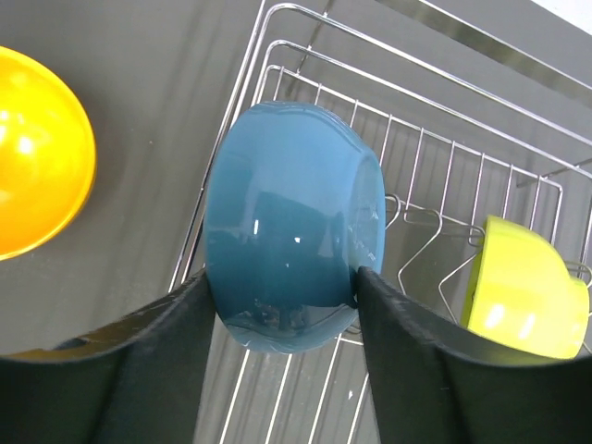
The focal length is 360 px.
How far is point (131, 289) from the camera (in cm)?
24.8
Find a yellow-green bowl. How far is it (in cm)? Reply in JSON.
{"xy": [524, 302], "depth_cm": 20.2}
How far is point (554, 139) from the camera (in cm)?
35.4
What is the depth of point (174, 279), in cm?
25.4
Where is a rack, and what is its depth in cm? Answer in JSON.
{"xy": [523, 185], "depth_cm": 33.8}
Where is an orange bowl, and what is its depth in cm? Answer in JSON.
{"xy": [48, 156], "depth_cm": 21.7}
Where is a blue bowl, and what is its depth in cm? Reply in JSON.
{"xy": [294, 210], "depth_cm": 11.8}
